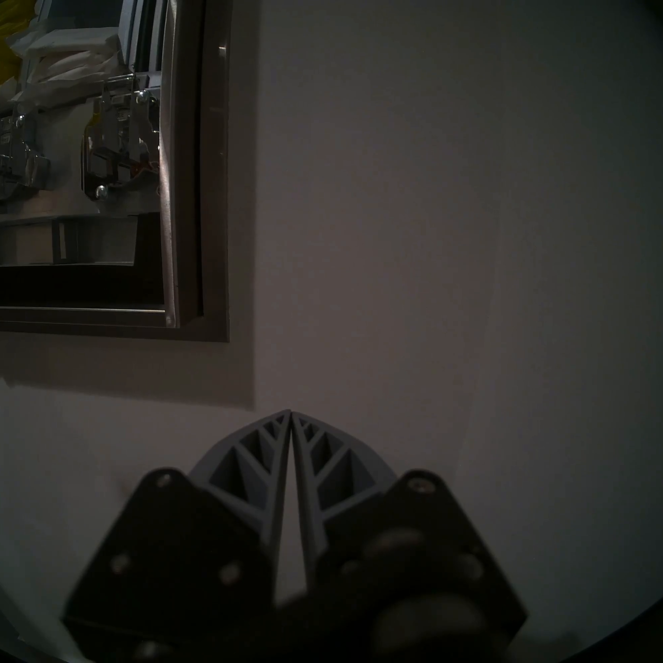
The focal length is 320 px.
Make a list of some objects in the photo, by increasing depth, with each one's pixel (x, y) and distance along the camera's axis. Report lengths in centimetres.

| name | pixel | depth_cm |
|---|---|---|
| white plastic packet | [105, 40] | 21.7 |
| metal dispenser mechanism | [120, 148] | 23.0 |

